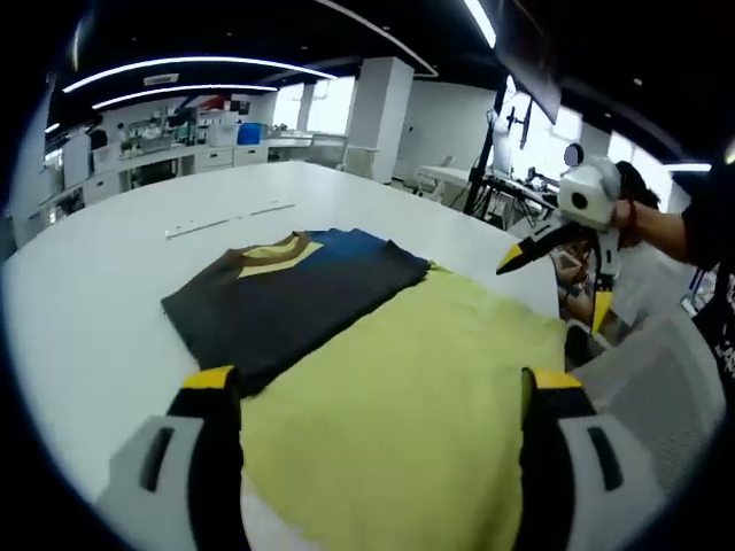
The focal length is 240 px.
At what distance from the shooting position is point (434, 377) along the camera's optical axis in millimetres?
201

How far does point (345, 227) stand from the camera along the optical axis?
1.503ft

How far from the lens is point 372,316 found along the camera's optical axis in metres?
0.258

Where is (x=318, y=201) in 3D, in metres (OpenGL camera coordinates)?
(-0.148, 0.175, -0.576)

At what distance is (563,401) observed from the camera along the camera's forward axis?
0.061 m

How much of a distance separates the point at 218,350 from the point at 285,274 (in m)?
0.136

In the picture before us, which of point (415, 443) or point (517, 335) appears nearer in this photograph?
point (415, 443)

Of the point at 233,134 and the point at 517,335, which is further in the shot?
the point at 233,134

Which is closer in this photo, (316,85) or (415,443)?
(415,443)

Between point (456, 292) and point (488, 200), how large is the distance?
5.768 ft

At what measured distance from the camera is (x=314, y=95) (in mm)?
5037

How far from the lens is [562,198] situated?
22.8 centimetres

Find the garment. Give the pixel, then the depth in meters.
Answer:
(379, 379), 0.191 meters

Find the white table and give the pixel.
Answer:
[103, 310]

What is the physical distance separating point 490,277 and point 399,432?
0.322 meters

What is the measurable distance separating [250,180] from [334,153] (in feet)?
7.305

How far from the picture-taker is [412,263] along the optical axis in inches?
14.21

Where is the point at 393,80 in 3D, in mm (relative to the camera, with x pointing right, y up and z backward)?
(284, 3548, -3489)

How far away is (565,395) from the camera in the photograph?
0.064m
